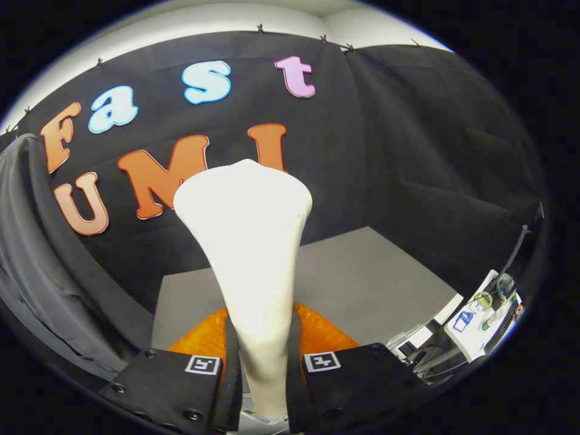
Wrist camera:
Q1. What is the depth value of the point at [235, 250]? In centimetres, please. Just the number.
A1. 10.7

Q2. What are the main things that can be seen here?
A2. Colorful letters, black curtains, grey surface, white object, gripper, cluttered side table

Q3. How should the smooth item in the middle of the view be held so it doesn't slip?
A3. Firmly, by its narrow lower part

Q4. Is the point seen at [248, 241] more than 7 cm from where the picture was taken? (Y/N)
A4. Y

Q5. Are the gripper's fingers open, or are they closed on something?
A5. The fingers are closed around the narrow part of a white object.

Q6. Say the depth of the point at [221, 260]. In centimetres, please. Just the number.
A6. 10.7

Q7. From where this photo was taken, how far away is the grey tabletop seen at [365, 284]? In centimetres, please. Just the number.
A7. 35.2

